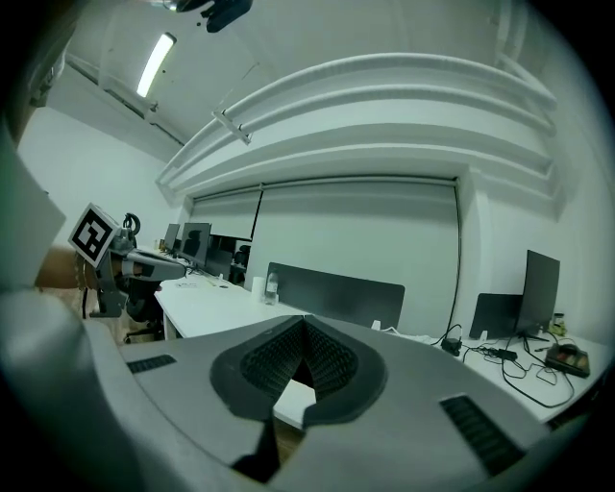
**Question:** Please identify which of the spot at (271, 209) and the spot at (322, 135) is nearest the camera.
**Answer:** The spot at (322, 135)

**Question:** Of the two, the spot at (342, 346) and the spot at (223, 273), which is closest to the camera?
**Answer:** The spot at (342, 346)

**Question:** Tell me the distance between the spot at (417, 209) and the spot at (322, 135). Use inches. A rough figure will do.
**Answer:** Roughly 35in

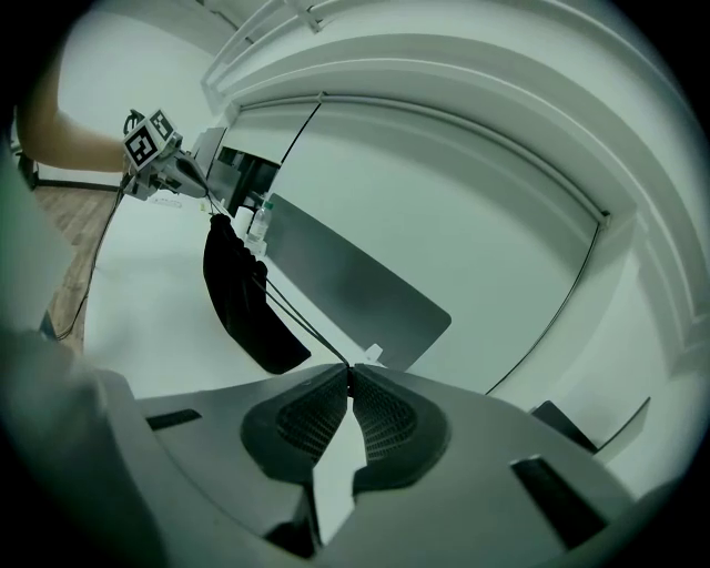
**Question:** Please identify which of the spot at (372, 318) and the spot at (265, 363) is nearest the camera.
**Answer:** The spot at (265, 363)

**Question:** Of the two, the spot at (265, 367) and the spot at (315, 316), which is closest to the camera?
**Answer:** The spot at (265, 367)

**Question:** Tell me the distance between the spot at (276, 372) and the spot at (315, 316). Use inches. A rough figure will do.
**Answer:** Roughly 10in

